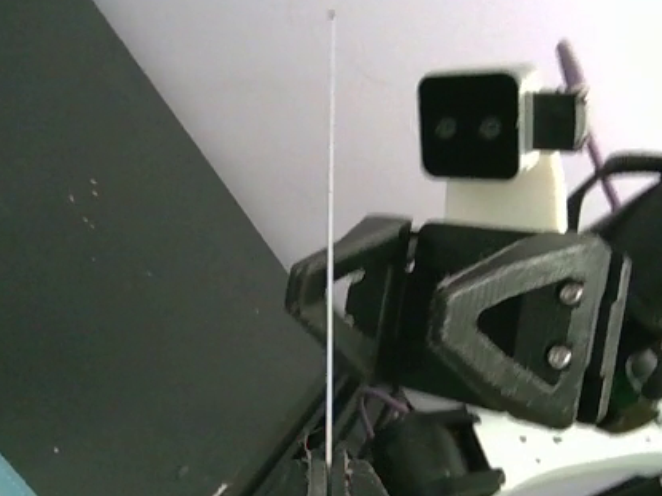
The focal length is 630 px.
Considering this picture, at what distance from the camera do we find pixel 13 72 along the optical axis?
0.534 metres

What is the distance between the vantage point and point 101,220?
0.512 meters

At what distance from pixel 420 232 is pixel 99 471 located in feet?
0.831

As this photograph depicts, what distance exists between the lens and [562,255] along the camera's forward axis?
0.641ft

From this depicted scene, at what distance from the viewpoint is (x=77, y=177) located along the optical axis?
1.706ft

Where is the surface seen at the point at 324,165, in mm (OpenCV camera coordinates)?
(-8, -100, 770)

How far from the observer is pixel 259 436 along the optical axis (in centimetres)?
51.5

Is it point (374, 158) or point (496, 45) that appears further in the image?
point (374, 158)

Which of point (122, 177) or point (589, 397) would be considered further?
point (122, 177)

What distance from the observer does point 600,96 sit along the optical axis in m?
0.662

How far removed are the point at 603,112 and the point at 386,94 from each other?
235 mm

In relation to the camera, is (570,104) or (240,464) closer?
(570,104)

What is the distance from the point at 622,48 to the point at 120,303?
0.546 meters

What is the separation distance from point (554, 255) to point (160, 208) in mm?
465

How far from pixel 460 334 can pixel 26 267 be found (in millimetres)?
346

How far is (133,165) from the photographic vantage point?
1.974 feet

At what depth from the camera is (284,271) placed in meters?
0.733

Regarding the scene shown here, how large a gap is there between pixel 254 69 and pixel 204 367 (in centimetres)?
41.3

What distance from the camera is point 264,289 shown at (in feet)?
2.193

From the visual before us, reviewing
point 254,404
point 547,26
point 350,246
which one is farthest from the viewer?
point 547,26

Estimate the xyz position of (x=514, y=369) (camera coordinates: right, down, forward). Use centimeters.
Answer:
(5.5, 3.6, 18.7)

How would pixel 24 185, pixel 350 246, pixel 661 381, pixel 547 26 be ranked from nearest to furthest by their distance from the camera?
pixel 350 246, pixel 661 381, pixel 24 185, pixel 547 26

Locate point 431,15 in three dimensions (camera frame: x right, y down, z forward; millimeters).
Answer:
(111, -257, 703)
